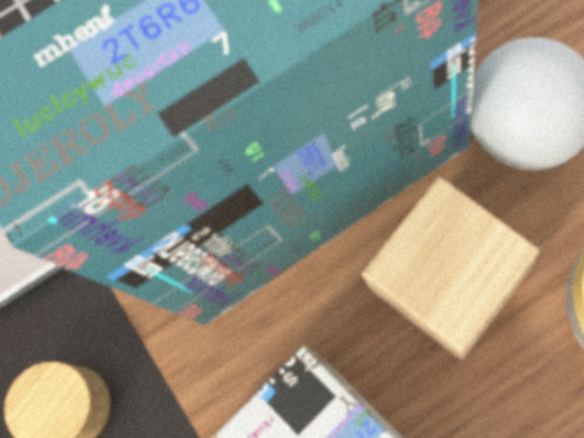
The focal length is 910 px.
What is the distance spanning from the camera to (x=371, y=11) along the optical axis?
27.9 cm

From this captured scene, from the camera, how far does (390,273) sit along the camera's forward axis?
417 millimetres

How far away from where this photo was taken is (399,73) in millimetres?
335

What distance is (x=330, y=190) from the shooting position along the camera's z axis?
0.410 m

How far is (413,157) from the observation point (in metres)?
0.441
